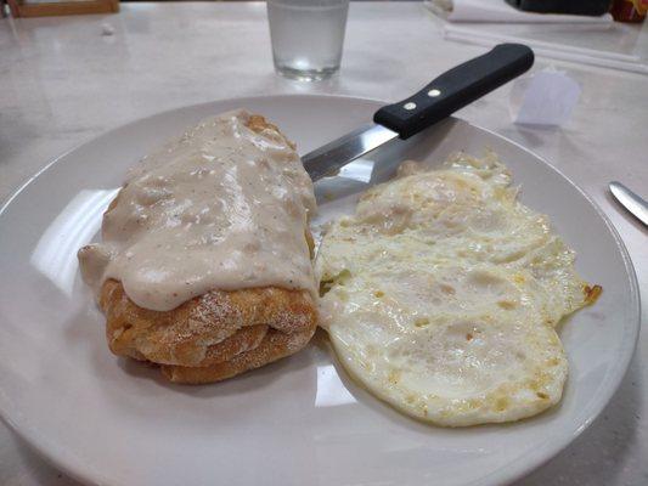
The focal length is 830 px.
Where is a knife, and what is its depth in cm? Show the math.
Position in the image: (423, 107)
Endpoints: (306, 170), (530, 49)
Size in the image = √((530 - 306)² + (170 - 49)²) = 255 px
True size ≈ 14.2 cm
Distance = focal length · true size / size in the image = 830 · 14.2 / 255 = 46.2 cm
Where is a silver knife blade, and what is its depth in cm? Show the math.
Position in the image: (345, 150)
Endpoints: (304, 168), (392, 130)
Size in the image = √((392 - 304)² + (168 - 130)²) = 96 px
True size ≈ 5.1 cm
Distance = focal length · true size / size in the image = 830 · 5.1 / 96 = 44.1 cm
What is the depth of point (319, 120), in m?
0.486
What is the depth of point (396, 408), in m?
0.320
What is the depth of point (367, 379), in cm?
32.9
